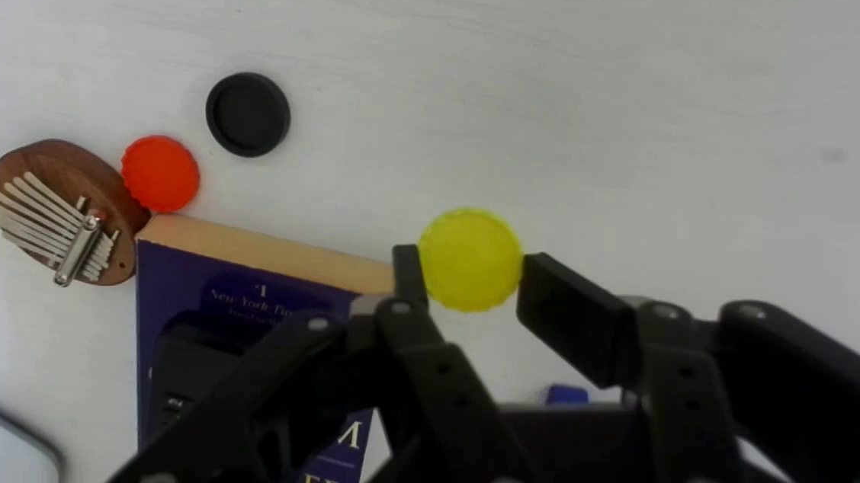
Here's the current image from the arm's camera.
If a scanner moves across this frame left to right, which of the black disc @ (248,112) or the thin yellow disc @ (472,255) gets scanned earlier?

the black disc

If you're looking at the black disc @ (248,112) in the image and want to look at the thin yellow disc @ (472,255) next, which way do you shift your gaze, left or right?

right

If the photo is revealed on screen with an upward wipe, which of the thin yellow disc @ (472,255) or the black disc @ (248,112) shows up first?

the thin yellow disc

